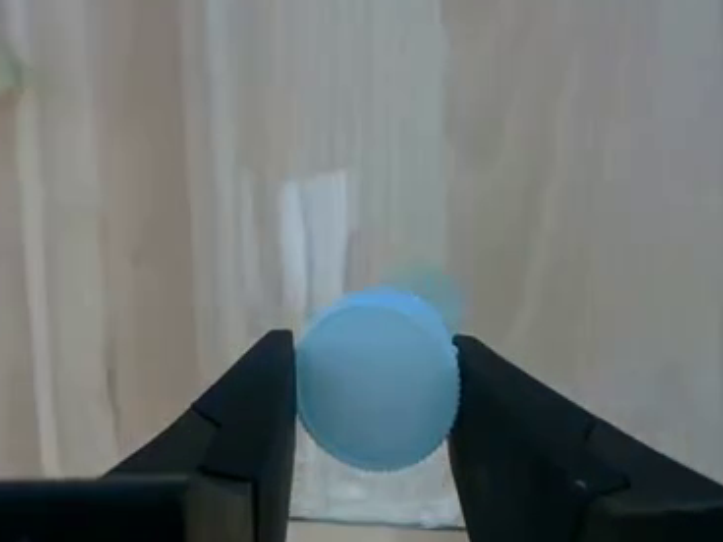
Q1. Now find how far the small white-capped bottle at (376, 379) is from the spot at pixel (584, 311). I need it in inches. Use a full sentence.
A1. The Euclidean distance from the spot at pixel (584, 311) to the small white-capped bottle at (376, 379) measures 6.6 inches.

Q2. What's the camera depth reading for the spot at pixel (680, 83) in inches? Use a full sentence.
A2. The range from the camera to the spot at pixel (680, 83) is 8.9 inches.

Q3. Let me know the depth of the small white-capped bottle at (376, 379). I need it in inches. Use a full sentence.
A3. The estimated depth of the small white-capped bottle at (376, 379) from the camera is 3.6 inches.

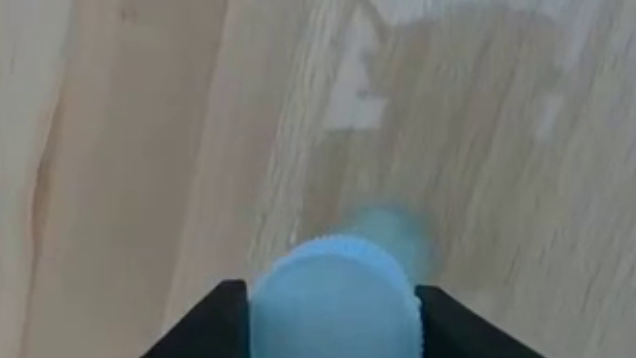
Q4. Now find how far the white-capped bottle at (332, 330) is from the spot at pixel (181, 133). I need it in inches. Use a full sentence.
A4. The Euclidean distance from the spot at pixel (181, 133) to the white-capped bottle at (332, 330) measures 4.9 inches.

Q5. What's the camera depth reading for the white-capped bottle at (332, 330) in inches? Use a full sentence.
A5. The range from the camera to the white-capped bottle at (332, 330) is 3.5 inches.

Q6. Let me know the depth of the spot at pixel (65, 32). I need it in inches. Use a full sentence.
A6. The estimated depth of the spot at pixel (65, 32) from the camera is 7.9 inches.

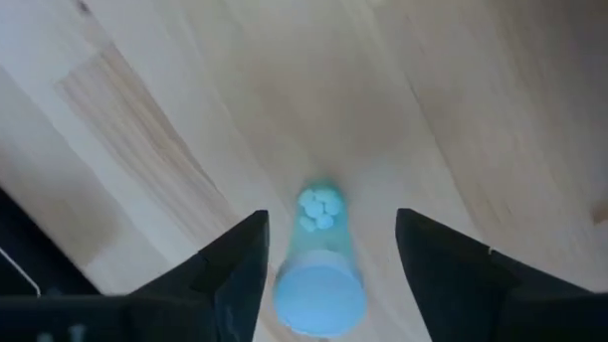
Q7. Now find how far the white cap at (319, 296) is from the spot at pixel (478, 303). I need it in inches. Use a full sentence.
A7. The Euclidean distance from the spot at pixel (478, 303) to the white cap at (319, 296) measures 1.6 inches.

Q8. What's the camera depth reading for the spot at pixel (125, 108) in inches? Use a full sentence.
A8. The range from the camera to the spot at pixel (125, 108) is 5.6 inches.

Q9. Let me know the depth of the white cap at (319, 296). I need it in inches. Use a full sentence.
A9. The estimated depth of the white cap at (319, 296) from the camera is 3.6 inches.

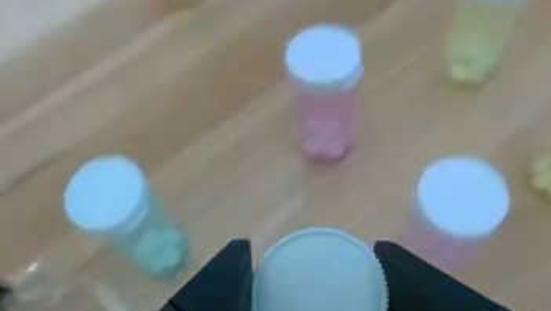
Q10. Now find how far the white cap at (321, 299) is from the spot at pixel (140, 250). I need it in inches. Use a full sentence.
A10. The Euclidean distance from the spot at pixel (140, 250) to the white cap at (321, 299) measures 5.0 inches.

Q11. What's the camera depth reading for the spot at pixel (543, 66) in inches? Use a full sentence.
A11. The range from the camera to the spot at pixel (543, 66) is 9.6 inches.

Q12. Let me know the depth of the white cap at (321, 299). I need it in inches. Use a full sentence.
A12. The estimated depth of the white cap at (321, 299) from the camera is 3.7 inches.

